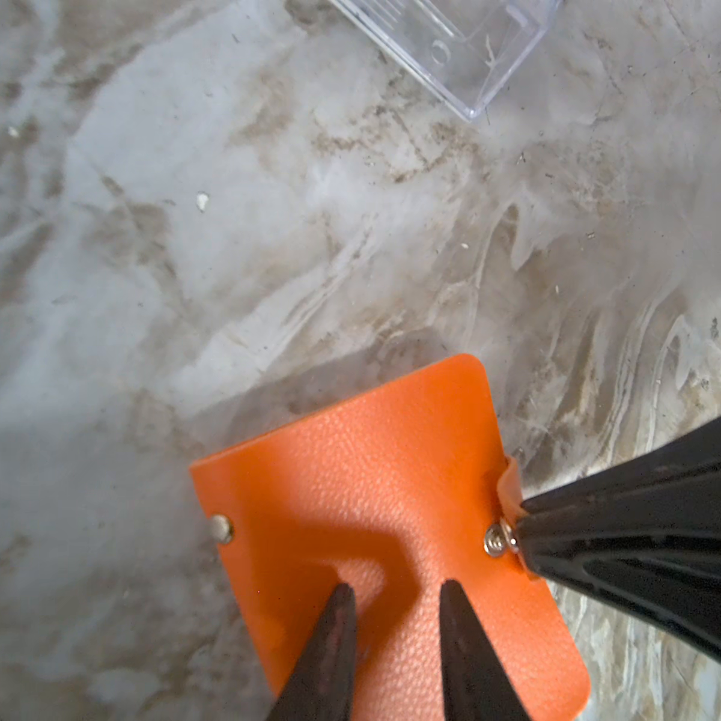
### Sideways, where's the orange cover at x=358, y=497 compared to the fingertips? Tell me briefly.
That's 8mm to the left.

### wrist view, fingers at the orange cover, up or down? Tell me briefly.
The gripper should go up.

### How much more must the gripper move forward for its fingers to be level with the orange cover? Tell me briefly.
14mm in the pointing direction.

